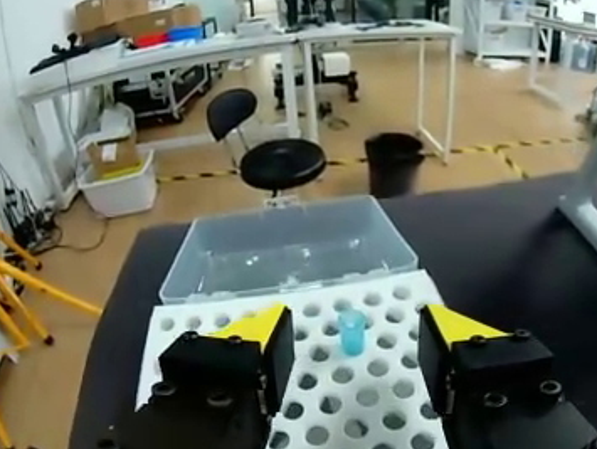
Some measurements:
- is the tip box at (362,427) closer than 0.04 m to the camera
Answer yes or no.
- no
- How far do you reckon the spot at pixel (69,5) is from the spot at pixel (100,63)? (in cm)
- Straight line: 141.6 cm.
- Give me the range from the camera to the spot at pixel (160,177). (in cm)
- 204.1 cm from the camera.
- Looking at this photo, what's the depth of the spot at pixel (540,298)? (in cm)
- Somewhere near 20.1 cm.
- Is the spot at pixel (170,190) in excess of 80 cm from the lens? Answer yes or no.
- yes
